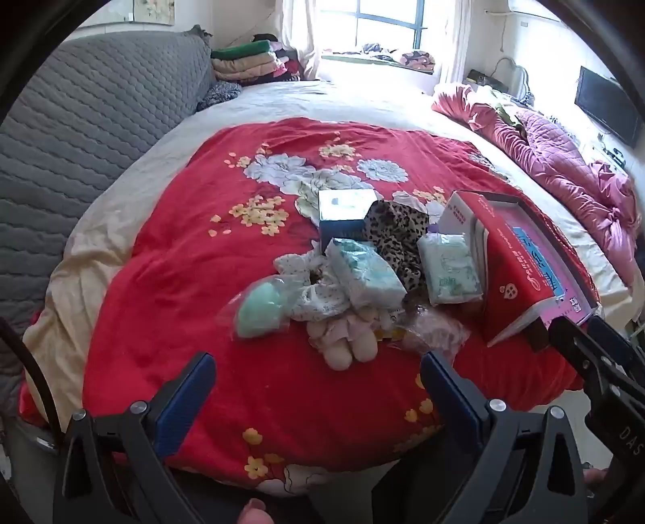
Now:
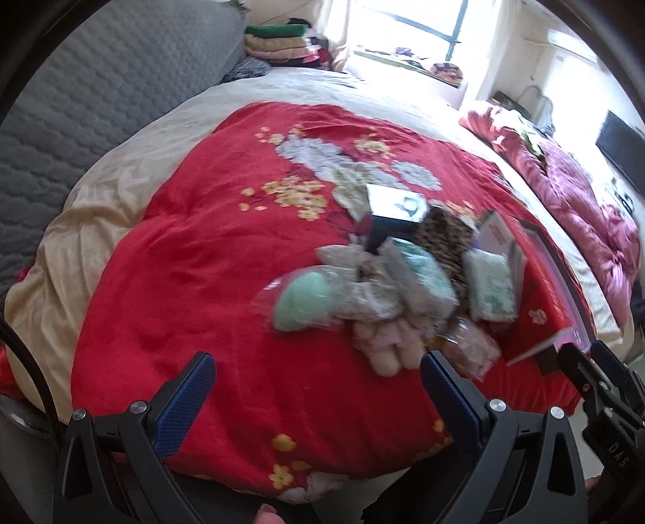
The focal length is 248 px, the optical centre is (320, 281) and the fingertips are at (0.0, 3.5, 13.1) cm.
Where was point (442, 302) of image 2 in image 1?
[382, 292]
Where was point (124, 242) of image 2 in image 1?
[116, 280]
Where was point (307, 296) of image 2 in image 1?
[259, 304]
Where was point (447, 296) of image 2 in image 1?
[390, 286]
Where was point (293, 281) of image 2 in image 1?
[249, 293]
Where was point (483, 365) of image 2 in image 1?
[449, 350]
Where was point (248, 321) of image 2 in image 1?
[217, 333]
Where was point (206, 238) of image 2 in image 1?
[180, 267]
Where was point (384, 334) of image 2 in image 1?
[332, 331]
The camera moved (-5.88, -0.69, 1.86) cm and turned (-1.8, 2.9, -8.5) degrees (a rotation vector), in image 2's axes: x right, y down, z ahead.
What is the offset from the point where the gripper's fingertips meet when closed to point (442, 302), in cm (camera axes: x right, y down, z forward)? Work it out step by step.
Same point in image 1: (382, 292)
Lens distortion: too large to triangulate
Depth by eye ≈ 18.2 cm
Right of the camera ≈ 9.8 cm
Down from the camera ≈ 1.6 cm
Offset = (right, down, depth) − fingertips = (9.8, 1.6, 18.2) − (0.0, 3.5, 13.1) = (9.8, -1.9, 5.1) cm
If I closed now, would that point be between the fingertips? no
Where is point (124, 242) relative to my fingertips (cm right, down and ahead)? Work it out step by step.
Same point in image 1: (116, 280)
Lens distortion: too large to triangulate
Depth by eye ≈ 21.8 cm
Right of the camera ≈ -22.6 cm
Down from the camera ≈ -4.5 cm
Offset = (right, down, depth) − fingertips = (-22.6, -4.5, 21.8) − (0.0, 3.5, 13.1) = (-22.6, -8.0, 8.7) cm
If I closed now, would that point be between the fingertips? no
